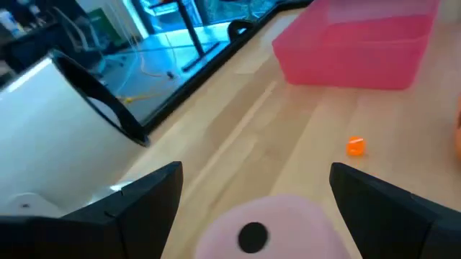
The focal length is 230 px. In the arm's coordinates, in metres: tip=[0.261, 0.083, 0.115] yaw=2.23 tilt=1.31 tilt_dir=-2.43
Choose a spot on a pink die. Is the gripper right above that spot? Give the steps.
Pink die: at (263, 227)
Where the gripper would land: (264, 213)
Gap right in the image ≈ -0.002 m
Gap up in the image ≈ -0.009 m
Image right, in the arm's axes = (cos(yaw), sin(yaw)) = (cos(2.23), sin(2.23)) = (-0.612, 0.790)
Image up, in the arm's axes = (-sin(yaw), cos(yaw)) = (-0.790, -0.612)
Move = gap right × image right + gap up × image up = -0.002 × (-0.612, 0.790) + (-0.009) × (-0.790, -0.612) = (0.008, 0.004) m
Target = tip + move = (0.261, 0.083) + (0.008, 0.004) = (0.269, 0.087) m
Length of the move = √(0.008² + 0.004²) = 0.009 m
Lined up (within 0.02 m)? 0.009 < 0.02, so yes
